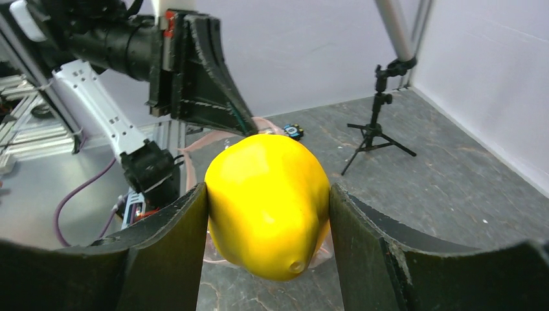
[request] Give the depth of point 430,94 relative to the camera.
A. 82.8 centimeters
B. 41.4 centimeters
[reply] A
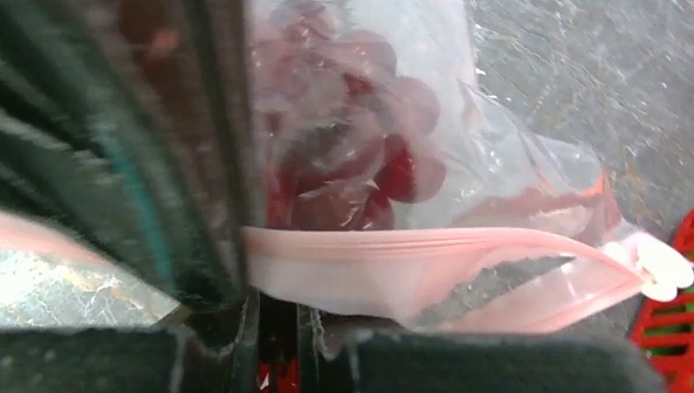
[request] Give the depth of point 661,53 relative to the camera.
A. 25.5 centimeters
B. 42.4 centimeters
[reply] B
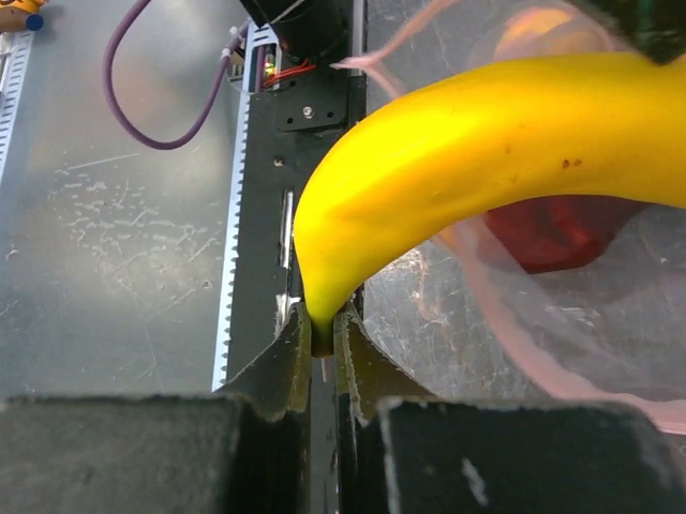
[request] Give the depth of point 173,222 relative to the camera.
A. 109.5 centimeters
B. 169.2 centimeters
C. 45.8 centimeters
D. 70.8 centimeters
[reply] C
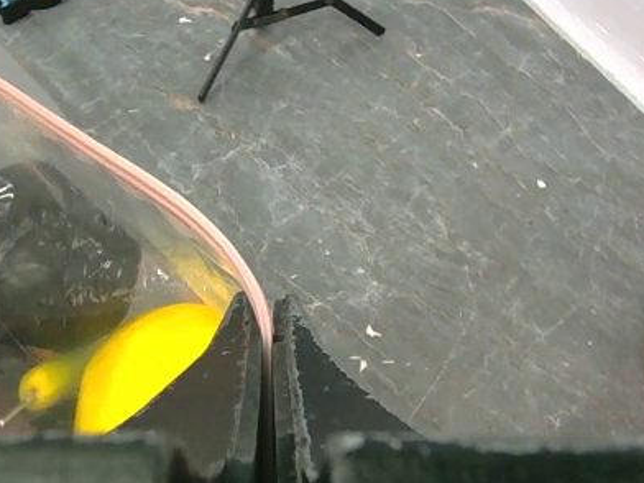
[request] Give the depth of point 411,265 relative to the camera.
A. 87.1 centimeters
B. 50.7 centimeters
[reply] B
